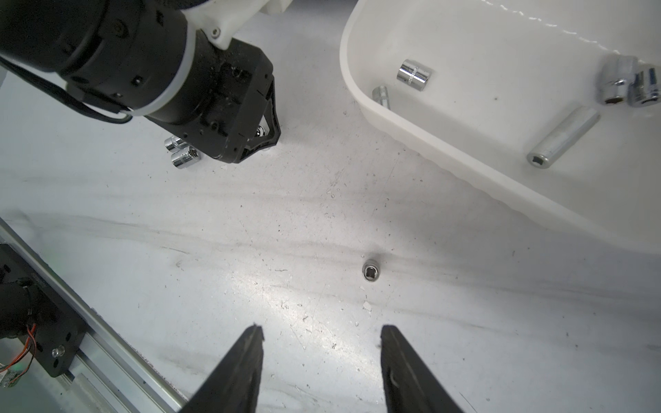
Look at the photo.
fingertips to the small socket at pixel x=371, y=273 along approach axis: 9 cm
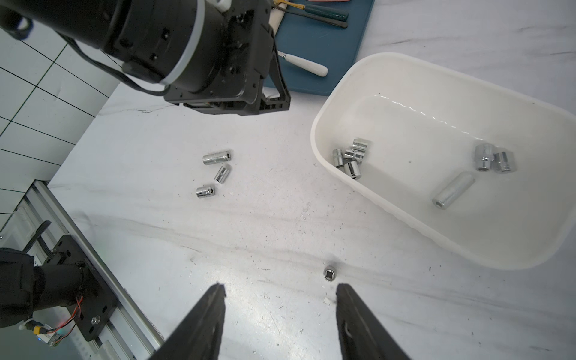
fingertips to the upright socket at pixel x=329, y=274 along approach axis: 11 cm
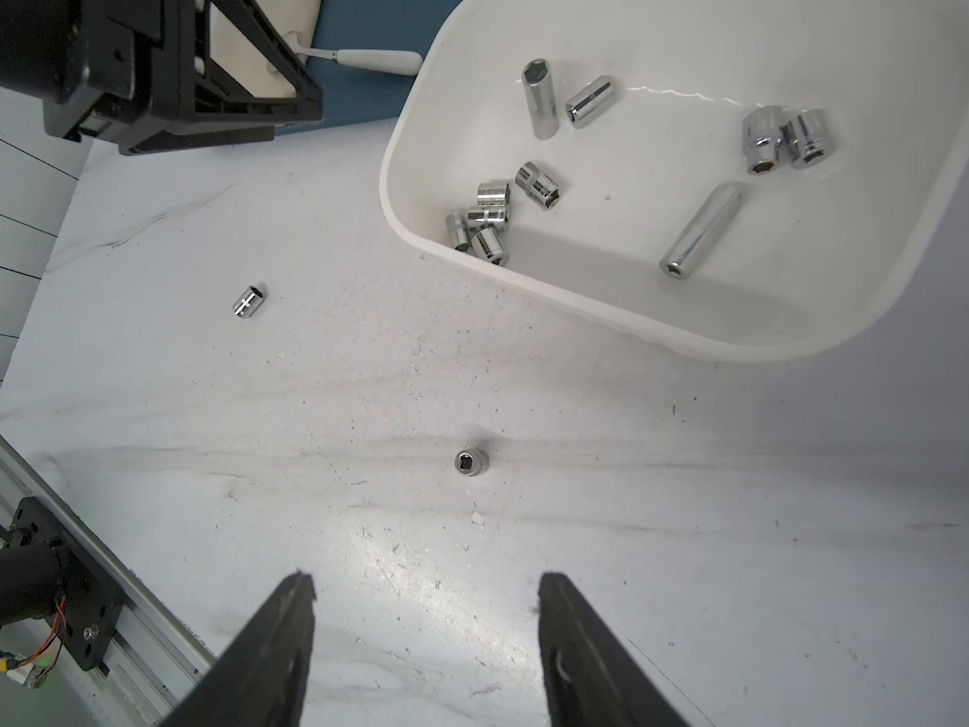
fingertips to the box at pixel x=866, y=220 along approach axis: 15 cm
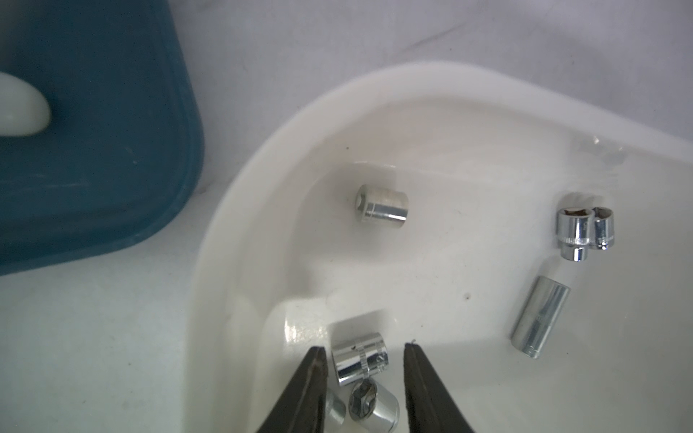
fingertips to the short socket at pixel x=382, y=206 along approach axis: 4 cm
